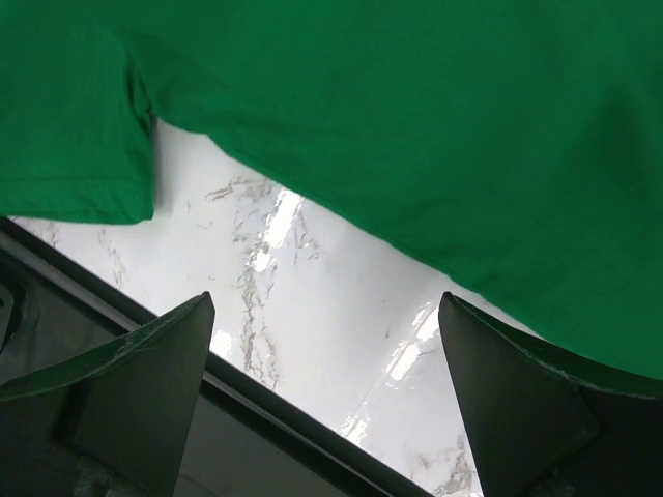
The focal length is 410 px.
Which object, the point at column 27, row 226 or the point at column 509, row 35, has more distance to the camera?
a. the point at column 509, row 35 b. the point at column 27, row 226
b
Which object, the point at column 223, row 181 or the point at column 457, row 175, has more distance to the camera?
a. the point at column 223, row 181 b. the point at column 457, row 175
a
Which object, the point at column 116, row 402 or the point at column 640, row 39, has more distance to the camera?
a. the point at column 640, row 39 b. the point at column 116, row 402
a
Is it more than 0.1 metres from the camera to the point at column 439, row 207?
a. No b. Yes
b
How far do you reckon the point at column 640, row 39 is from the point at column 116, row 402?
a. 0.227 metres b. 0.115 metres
a
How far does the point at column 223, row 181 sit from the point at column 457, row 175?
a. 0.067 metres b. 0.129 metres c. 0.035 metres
b
